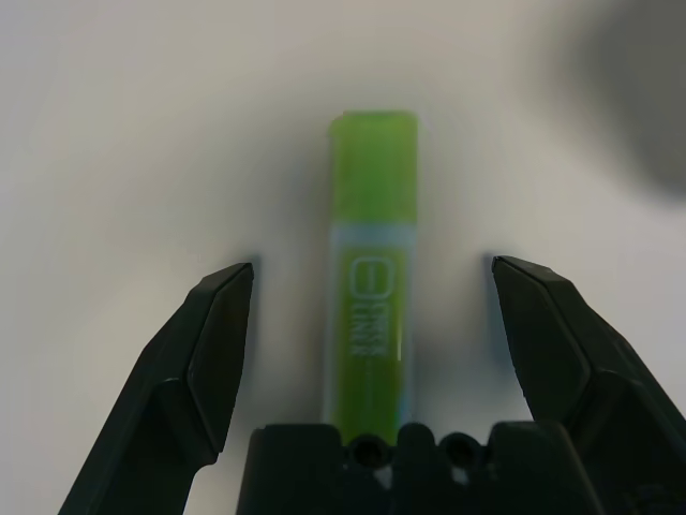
Q1. how far away is the green strip at (372, 268) from the camera in this shot
Use centimeters. Roughly is fine. Leave out the unit.
A1. 12

Q2. Distance of the spot at (664, 175) from the lens in centimeters? Roughly is fine. Leave out the unit.
A2. 12

Q3. Estimate the true distance between the spot at (153, 224) and the green strip at (372, 268). Use centimeters. Roughly is fine. Leave out the unit.
A3. 7

Q4. Give me the depth of the spot at (153, 224). Use centimeters. Roughly is fine. Leave out the unit.
A4. 13

Q5. From the camera's point of view, is the spot at (93, 105) more than 8.7 centimeters away?
A5. yes

